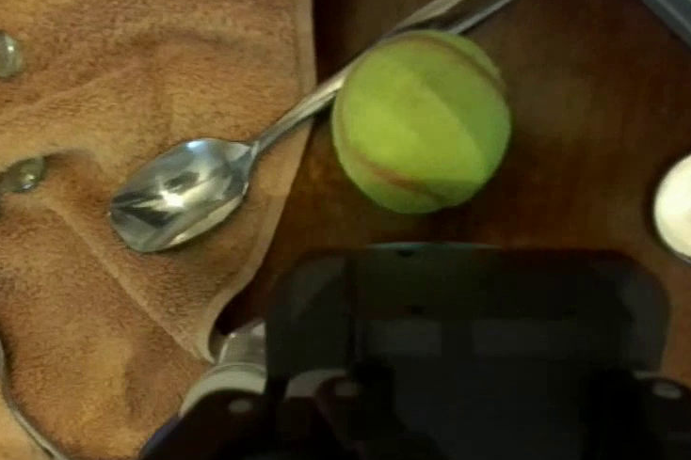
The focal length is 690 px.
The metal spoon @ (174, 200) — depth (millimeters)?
288 mm
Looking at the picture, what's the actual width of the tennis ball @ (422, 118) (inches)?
2.2 in
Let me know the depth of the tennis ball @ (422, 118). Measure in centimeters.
21.5 cm
